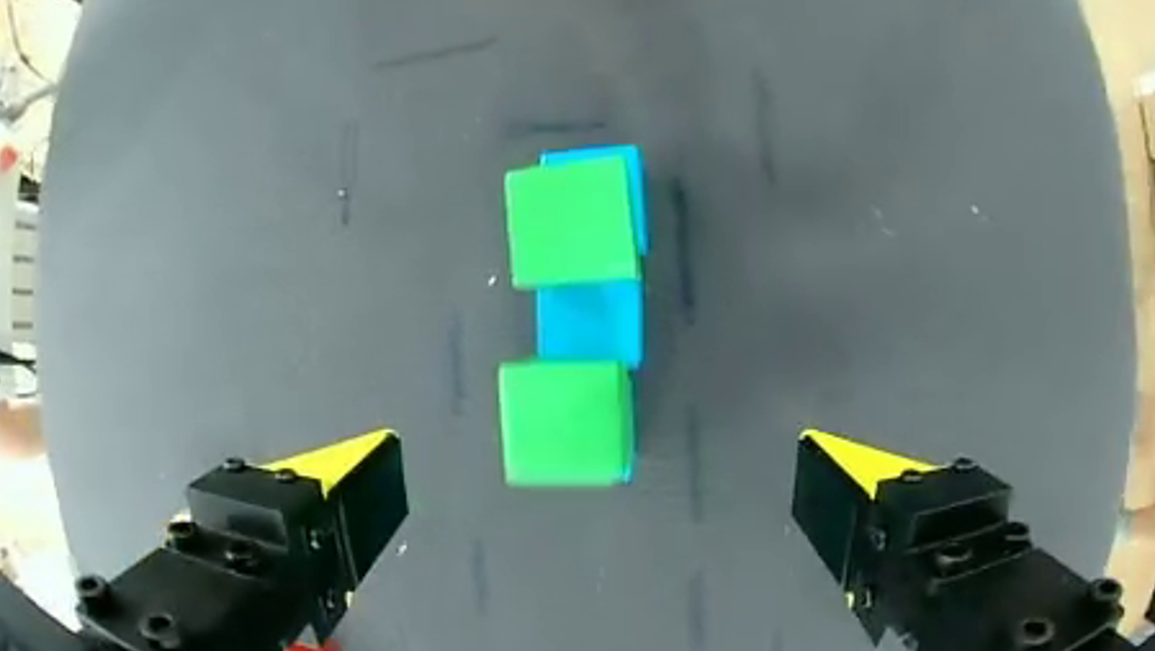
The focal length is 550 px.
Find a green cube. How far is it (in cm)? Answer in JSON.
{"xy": [569, 222], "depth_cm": 13.1}
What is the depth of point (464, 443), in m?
0.188
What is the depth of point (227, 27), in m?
0.219
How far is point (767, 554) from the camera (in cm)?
17.4
